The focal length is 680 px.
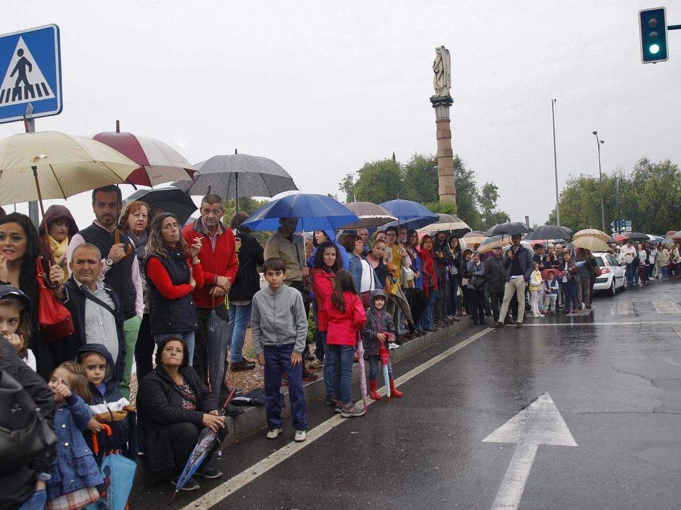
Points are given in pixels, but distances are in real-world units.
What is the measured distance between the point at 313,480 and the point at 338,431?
138 centimetres

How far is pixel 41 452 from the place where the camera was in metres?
2.90

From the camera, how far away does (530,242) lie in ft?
86.1

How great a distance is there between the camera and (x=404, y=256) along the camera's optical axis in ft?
37.9

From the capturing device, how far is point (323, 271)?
24.6ft

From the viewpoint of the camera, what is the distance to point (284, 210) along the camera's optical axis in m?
8.24

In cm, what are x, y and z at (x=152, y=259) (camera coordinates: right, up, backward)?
(-155, -4, -564)

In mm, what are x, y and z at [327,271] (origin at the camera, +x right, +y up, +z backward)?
(-141, -180, -7543)

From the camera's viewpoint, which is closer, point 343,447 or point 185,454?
point 185,454

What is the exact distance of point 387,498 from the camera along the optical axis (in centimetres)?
463

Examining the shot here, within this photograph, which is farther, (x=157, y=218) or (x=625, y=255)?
(x=625, y=255)

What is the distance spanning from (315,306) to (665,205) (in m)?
73.7

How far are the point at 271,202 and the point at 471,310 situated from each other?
8.29m

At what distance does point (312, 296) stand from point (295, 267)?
1009mm

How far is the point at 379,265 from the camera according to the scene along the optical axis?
1049 centimetres

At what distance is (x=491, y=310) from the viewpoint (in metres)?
15.8

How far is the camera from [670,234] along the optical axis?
51.9m

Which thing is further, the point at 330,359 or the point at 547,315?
the point at 547,315

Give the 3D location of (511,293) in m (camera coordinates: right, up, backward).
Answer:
(3.69, -0.83, -14.71)

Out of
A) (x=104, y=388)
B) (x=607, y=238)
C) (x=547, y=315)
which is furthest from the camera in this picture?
(x=607, y=238)

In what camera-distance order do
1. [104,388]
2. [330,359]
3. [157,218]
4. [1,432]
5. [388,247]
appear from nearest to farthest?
1. [1,432]
2. [104,388]
3. [157,218]
4. [330,359]
5. [388,247]

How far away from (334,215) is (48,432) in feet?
18.4

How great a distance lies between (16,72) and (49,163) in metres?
1.14
